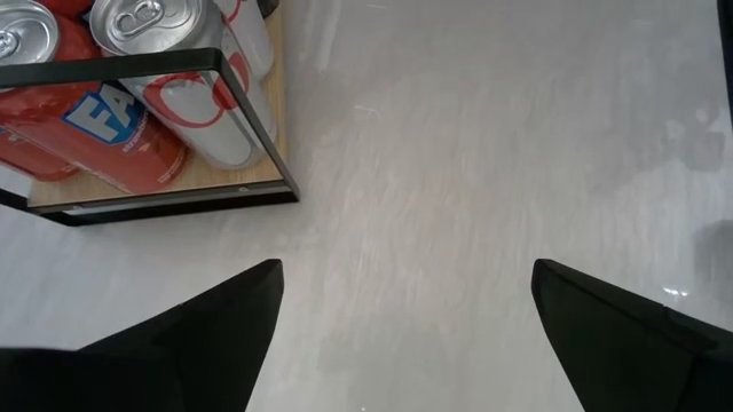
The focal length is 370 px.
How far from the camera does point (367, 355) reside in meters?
0.28

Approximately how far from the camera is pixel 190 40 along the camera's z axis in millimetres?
168

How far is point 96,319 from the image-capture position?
0.959ft

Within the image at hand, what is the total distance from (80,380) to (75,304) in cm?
33.1

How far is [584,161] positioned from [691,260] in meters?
0.12

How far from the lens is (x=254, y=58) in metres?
0.27

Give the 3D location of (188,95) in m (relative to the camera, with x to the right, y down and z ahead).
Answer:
(-0.094, -0.059, 0.190)

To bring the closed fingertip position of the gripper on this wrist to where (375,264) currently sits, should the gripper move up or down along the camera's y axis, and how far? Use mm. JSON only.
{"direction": "down", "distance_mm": 26}

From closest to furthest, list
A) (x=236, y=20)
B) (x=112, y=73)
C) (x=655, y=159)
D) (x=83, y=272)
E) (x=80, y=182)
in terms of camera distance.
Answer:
(x=112, y=73)
(x=236, y=20)
(x=80, y=182)
(x=83, y=272)
(x=655, y=159)

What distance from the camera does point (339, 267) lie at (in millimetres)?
304

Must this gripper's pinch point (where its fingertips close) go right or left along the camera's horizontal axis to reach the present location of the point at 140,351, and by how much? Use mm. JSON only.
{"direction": "left", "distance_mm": 45}

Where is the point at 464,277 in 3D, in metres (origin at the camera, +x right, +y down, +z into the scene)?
(0.077, 0.055, 0.301)

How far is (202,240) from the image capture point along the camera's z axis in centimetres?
31.2

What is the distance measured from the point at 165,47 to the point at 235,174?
123 millimetres

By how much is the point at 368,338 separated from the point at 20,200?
278 mm

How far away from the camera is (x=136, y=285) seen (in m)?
0.30

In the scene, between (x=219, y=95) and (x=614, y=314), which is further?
(x=219, y=95)

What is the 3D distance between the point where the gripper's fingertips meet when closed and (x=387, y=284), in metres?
0.19

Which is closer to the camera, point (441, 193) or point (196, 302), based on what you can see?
point (196, 302)

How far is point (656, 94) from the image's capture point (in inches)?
13.83

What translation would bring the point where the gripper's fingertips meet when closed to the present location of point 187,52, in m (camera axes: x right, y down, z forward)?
(-0.082, -0.081, 0.035)

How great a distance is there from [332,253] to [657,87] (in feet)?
1.14

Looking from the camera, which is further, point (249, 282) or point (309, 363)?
point (309, 363)

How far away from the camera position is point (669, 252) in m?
0.30

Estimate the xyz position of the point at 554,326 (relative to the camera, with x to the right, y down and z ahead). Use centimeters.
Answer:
(4.7, 3.0, 9.4)

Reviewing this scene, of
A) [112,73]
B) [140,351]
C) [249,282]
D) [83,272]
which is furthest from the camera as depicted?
[83,272]

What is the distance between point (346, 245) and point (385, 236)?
0.03m
